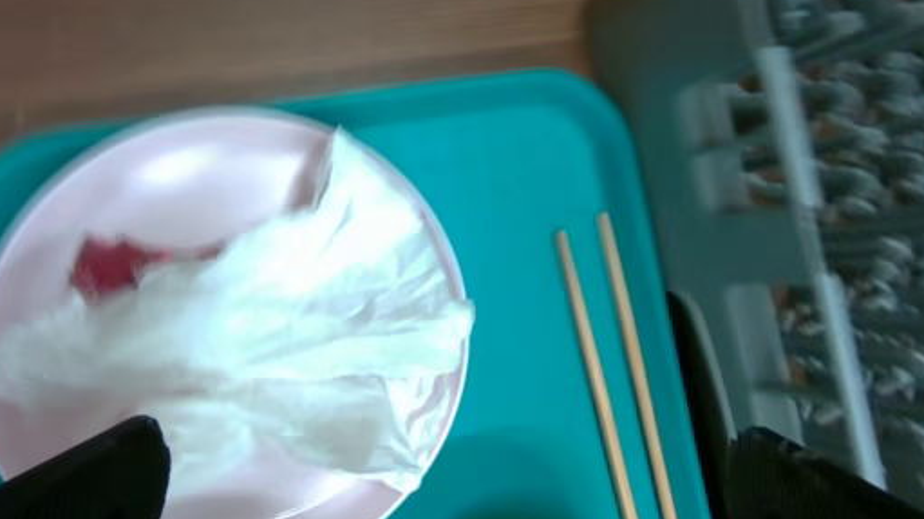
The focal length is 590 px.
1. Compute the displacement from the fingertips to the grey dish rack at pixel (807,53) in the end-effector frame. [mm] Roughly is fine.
Go 218 mm right, 19 mm up and 300 mm forward.
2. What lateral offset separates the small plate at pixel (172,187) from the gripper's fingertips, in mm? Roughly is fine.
Estimate: 112 mm left.
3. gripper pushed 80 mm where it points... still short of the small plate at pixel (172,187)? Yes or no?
yes
